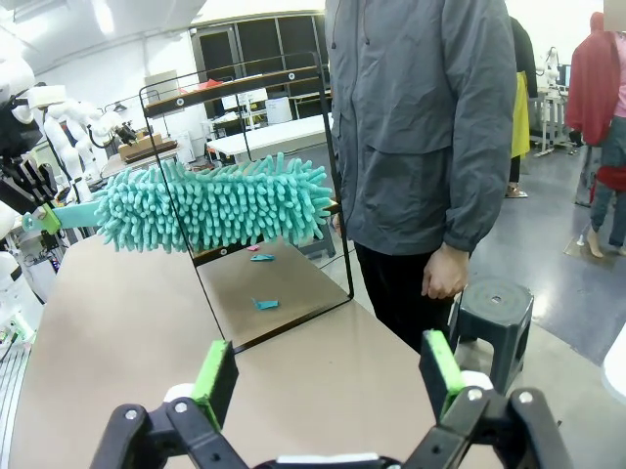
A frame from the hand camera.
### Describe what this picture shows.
A robot arm on the left holds a teal fluffy duster at a black wire-framed rack on a table, with a person in a grey jacket standing beside it and an open gripper in the foreground.

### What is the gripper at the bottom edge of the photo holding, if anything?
The gripper at the bottom edge is open and holding nothing.

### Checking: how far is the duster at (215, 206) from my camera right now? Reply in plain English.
I'd say 40.0 centimetres.

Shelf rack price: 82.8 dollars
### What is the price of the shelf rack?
82.8 dollars

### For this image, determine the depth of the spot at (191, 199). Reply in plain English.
That's 39.0 centimetres.

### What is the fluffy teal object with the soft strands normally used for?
dusting surfaces

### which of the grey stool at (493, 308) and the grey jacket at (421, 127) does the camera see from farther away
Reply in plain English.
The grey stool, by depth.

